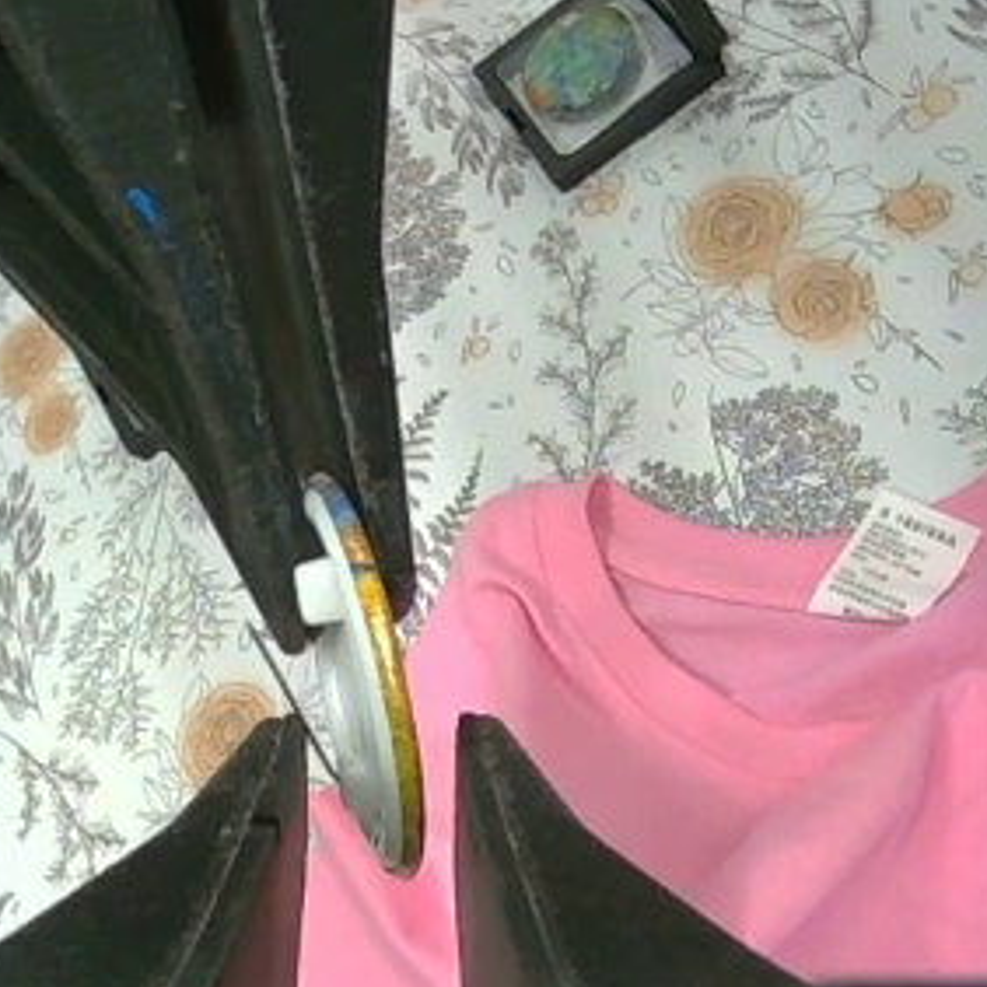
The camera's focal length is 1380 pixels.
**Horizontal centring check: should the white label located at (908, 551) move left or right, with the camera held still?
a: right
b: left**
b: left

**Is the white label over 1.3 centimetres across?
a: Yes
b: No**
a: Yes

